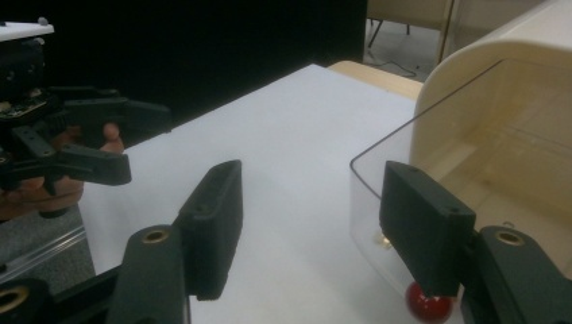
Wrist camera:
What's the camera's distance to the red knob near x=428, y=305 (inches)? 4.4 inches
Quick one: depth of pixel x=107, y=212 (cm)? 37.8 centimeters
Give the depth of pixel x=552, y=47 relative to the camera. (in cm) 11.0 centimeters
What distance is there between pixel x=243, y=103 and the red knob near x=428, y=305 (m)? 0.487 meters
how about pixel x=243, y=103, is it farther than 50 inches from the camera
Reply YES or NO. NO
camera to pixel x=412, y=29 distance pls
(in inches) 99.2 inches
